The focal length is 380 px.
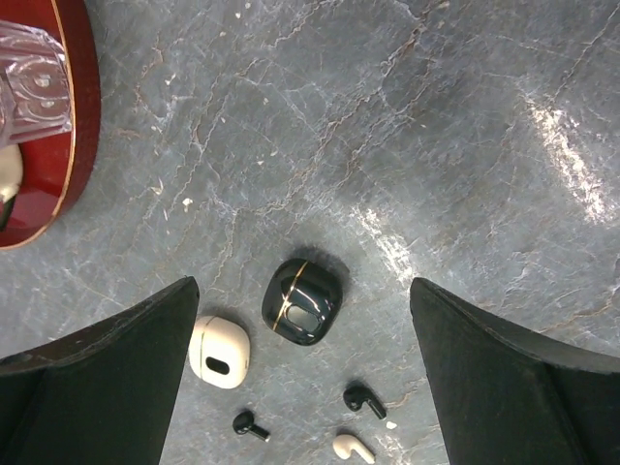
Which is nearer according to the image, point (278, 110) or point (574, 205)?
point (574, 205)

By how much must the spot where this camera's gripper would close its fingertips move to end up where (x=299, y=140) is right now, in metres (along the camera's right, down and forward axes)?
(-0.003, -0.071, 0.059)

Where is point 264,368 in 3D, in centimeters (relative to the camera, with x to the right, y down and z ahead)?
(-3.2, 10.0, 27.9)

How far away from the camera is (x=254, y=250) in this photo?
24.5 centimetres

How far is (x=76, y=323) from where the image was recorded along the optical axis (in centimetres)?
35.1

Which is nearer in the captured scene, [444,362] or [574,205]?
[444,362]

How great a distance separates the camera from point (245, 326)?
271 mm

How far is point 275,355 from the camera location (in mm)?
270

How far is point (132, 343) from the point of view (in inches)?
3.68

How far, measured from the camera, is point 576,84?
15.4 cm

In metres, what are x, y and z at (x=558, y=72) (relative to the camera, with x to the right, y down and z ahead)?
(0.104, -0.067, 0.155)

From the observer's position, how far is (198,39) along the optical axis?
20.9 cm

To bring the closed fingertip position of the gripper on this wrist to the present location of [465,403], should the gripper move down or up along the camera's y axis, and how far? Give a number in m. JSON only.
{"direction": "down", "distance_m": 0.024}

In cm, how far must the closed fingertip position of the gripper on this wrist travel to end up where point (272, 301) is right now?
8.0

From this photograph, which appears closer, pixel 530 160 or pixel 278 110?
pixel 530 160

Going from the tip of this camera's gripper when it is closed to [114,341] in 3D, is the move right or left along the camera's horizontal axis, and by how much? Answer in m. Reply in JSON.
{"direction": "left", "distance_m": 0.042}

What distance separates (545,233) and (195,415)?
0.308 m

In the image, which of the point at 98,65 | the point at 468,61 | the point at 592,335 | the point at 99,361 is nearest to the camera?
the point at 99,361

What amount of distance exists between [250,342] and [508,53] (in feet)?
0.762

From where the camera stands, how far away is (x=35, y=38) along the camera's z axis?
22.6 centimetres

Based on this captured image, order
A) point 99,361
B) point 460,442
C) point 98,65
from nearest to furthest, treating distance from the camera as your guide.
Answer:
point 99,361
point 460,442
point 98,65

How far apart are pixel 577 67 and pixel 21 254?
0.431m

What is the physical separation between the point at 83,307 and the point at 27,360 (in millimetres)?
308

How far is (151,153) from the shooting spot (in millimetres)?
249

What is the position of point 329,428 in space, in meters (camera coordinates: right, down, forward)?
(0.016, 0.144, 0.276)

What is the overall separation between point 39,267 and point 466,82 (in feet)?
1.234

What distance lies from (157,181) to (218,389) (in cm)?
17.4
